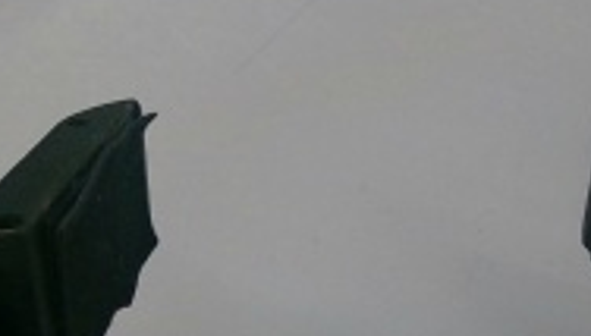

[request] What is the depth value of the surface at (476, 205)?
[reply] The depth is 19 centimetres.
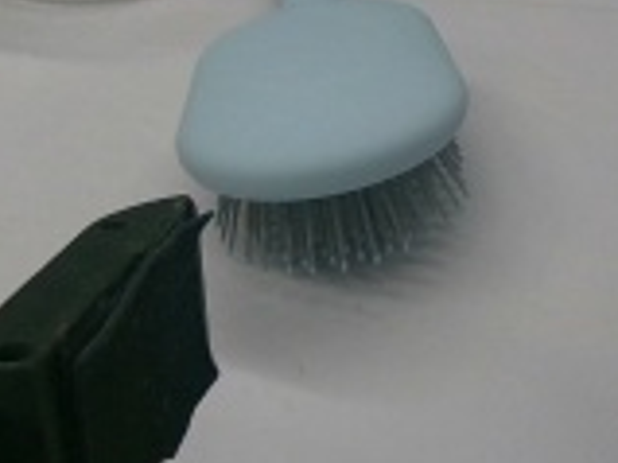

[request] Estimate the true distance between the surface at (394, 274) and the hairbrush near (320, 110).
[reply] Estimated: 5 centimetres.
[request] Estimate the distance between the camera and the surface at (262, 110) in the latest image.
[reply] About 20 centimetres from the camera.
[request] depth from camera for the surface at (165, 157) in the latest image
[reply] It's about 28 centimetres away.
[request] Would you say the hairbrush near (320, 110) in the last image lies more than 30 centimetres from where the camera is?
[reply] Nope.
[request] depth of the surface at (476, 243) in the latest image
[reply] 22 centimetres.
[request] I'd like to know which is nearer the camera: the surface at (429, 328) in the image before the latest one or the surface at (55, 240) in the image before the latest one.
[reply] The surface at (55, 240) in the image before the latest one, I think.
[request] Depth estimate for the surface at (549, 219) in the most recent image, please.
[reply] Roughly 22 centimetres from the viewpoint.
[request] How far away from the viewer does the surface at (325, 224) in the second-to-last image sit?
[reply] 20 centimetres or so.
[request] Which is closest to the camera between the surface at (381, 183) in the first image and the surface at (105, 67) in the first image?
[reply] The nearer one is the surface at (381, 183) in the first image.
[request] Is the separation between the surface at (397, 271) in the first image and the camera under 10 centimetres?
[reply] Nope.
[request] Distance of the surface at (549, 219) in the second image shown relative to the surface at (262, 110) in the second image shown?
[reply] It's about 8 centimetres.
